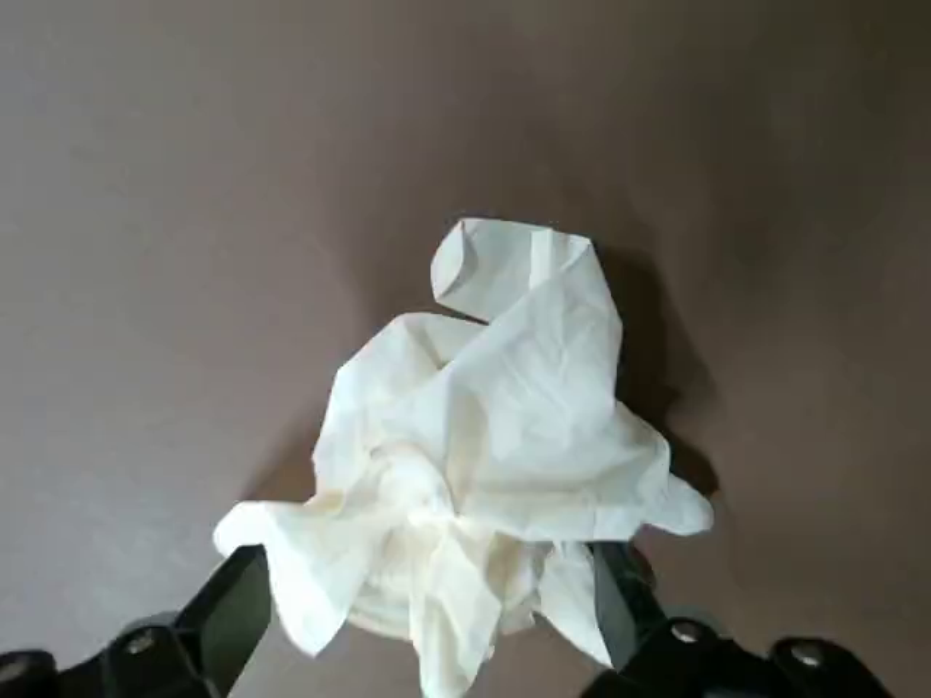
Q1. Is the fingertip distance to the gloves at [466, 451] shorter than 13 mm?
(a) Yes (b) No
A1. (b)

